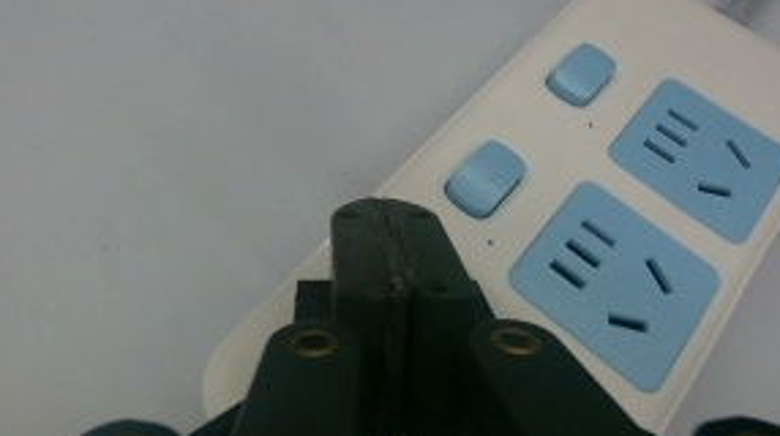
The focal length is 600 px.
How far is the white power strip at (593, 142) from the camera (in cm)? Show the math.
Real span: about 6.8 cm
Edges: (500, 71), (753, 266)
Apparent span = sqrt((753 - 500)^2 + (266 - 71)^2) = 319 px
Depth = focal length * real span / apparent span = 600 * 6.8 / 319 = 12.8 cm
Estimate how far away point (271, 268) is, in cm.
14.5
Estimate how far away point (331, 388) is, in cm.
6.3
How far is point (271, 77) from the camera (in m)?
0.173
